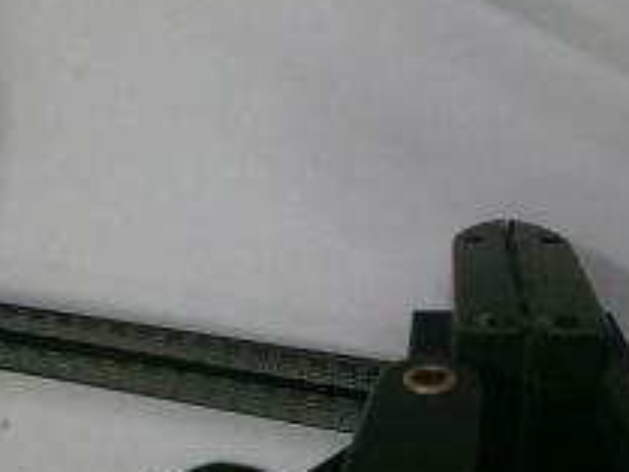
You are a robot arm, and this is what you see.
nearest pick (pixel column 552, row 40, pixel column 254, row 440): pixel column 254, row 440
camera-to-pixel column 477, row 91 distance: 4.8 inches
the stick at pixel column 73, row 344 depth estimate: 4.8 inches
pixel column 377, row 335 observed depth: 4.1 inches
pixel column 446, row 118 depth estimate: 4.7 inches
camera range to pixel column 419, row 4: 5.2 inches
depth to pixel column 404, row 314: 4.3 inches
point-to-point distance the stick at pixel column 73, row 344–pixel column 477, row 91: 3.3 inches
